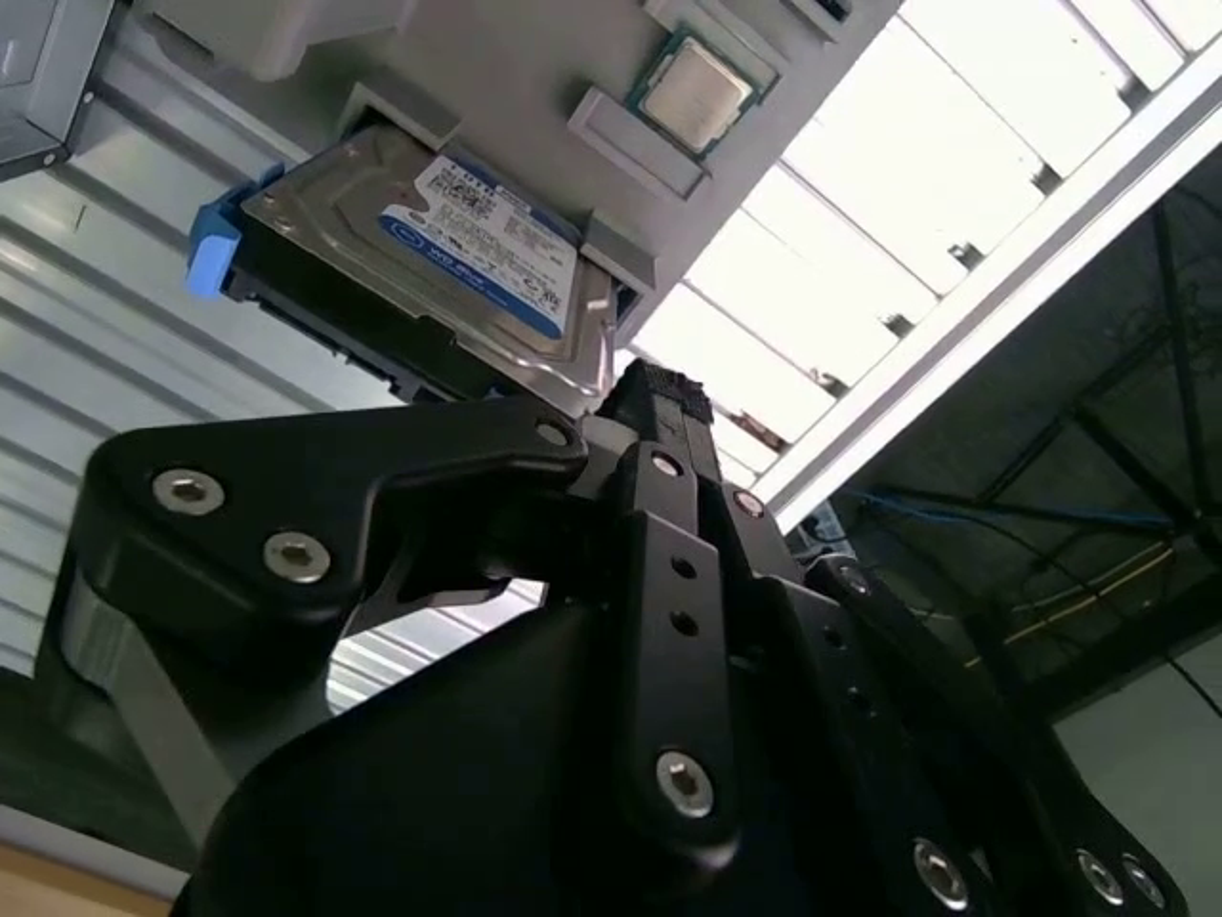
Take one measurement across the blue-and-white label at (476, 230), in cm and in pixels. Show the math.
Real size: about 5.6 cm
Edge pixels: (418, 192), (569, 293)
Size in the image = sqrt((569 - 418)^2 + (293 - 192)^2) = 182 px
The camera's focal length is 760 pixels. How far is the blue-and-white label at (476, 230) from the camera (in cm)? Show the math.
Depth = focal length * real size / size in the image = 760 * 5.6 / 182 = 23.4 cm
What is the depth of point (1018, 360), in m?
1.211
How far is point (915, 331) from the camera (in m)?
0.344
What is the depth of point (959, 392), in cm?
124.6
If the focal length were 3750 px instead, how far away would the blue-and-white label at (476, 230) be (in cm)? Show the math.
Depth = focal length * real size / size in the image = 3750 * 5.6 / 182 = 115.4 cm
